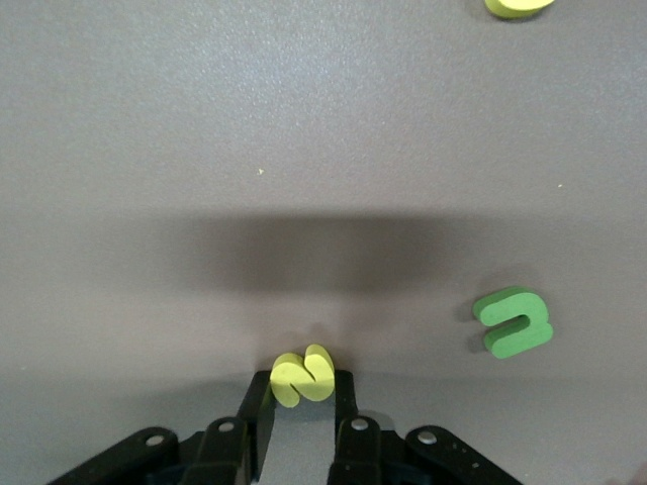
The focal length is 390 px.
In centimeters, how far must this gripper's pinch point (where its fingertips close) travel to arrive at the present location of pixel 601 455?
13.1

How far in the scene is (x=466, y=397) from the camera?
159 mm

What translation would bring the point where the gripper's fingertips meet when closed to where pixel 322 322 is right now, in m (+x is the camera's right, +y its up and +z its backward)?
(0.009, 0.033, 0.015)

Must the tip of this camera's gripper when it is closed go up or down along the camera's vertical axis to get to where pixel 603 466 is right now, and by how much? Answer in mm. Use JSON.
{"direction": "down", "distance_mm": 32}

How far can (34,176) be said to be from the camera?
135 millimetres

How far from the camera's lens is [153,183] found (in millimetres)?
136

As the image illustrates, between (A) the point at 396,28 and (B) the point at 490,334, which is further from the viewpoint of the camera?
(B) the point at 490,334

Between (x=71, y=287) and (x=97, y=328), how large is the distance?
1.8 centimetres

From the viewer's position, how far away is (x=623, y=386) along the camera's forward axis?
15.9 cm

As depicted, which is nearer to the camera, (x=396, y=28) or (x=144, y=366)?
(x=396, y=28)

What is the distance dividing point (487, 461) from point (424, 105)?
109 mm

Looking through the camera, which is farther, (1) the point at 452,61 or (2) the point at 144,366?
(2) the point at 144,366

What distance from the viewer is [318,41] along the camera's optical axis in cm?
12.8

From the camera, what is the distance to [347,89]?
0.131 meters

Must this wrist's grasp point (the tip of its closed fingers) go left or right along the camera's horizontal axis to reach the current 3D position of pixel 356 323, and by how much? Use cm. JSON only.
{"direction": "right", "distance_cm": 2.2}

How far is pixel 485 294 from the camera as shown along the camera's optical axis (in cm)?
14.9

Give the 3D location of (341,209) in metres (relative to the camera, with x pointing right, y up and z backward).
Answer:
(0.005, 0.013, -0.140)

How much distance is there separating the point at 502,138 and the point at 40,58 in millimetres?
157

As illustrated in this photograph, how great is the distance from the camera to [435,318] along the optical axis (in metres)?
0.151

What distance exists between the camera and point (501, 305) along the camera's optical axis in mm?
144

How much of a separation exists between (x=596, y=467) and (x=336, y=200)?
162 mm

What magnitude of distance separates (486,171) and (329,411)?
4.36 inches

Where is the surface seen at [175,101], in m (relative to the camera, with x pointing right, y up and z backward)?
(-0.051, 0.049, -0.130)

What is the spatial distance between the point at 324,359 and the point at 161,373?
65 mm

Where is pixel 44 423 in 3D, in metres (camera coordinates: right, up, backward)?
(-0.113, -0.071, -0.156)
